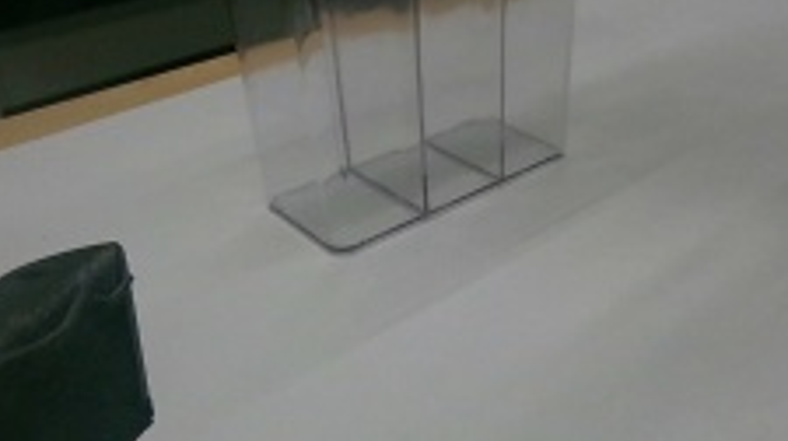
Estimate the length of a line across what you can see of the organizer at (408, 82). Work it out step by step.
Physical size ~ 13.5 cm
Edge pixels: (249, 104), (573, 44)
Size in the image = sqrt((573 - 249)**2 + (104 - 44)**2) = 330 px
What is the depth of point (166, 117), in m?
0.416
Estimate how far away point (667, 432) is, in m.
0.214
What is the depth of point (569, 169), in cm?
34.5
